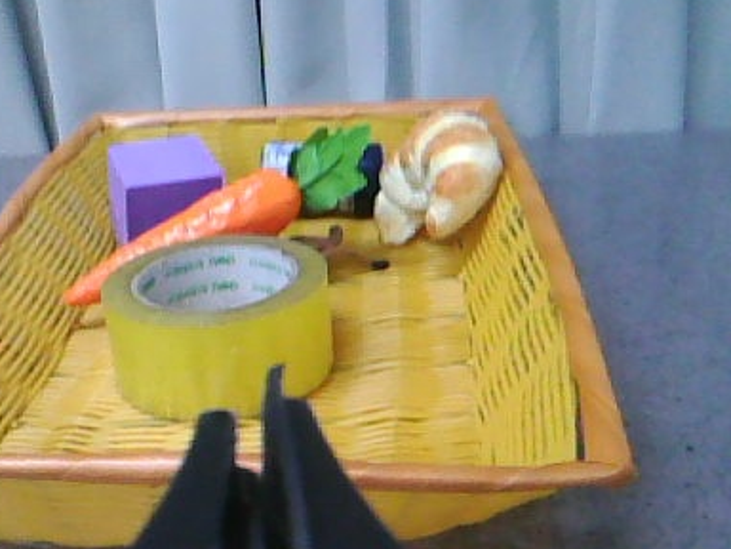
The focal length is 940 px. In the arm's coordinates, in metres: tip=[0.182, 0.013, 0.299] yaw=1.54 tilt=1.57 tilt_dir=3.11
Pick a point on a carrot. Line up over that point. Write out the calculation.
Carrot: at (191, 225)
Where the gripper would land: below the picture
Gap right in the picture ≈ -0.046 m
Gap up in the picture ≈ 0.386 m
Picture right, in the arm's axes = (cos(yaw), sin(yaw)) = (cos(1.54), sin(1.54)) = (0.031, 1.000)
Picture up, in the arm's axes = (-sin(yaw), cos(yaw)) = (-1.000, 0.031)
Move = gap right * picture right + gap up * picture up = -0.046 * (0.031, 1.000) + 0.386 * (-1.000, 0.031) = (-0.387, -0.034) m
New position = tip + move = (0.182, 0.013) + (-0.387, -0.034) = (-0.205, -0.021) m
Length of the move = sqrt((-0.387)^2 + (-0.034)^2) = 0.388 m
Already lined up (within 0.02 m)? 0.388 >= 0.02, so no
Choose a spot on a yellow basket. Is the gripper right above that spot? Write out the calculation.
Yellow basket: at (532, 340)
Where the gripper would land: below the picture
Gap right in the picture ≈ 0.102 m
Gap up in the picture ≈ 0.253 m
Picture right, in the arm's axes = (cos(yaw), sin(yaw)) = (cos(1.54), sin(1.54)) = (0.031, 1.000)
Picture up, in the arm's axes = (-sin(yaw), cos(yaw)) = (-1.000, 0.031)
Move = gap right * picture right + gap up * picture up = 0.102 * (0.031, 1.000) + 0.253 * (-1.000, 0.031) = (-0.250, 0.110) m
New position = tip + move = (0.182, 0.013) + (-0.250, 0.110) = (-0.068, 0.123) m
Length of the move = sqrt((-0.250)^2 + 0.110^2) = 0.273 m
Lined up (within 0.02 m)? 0.273 >= 0.02, so no
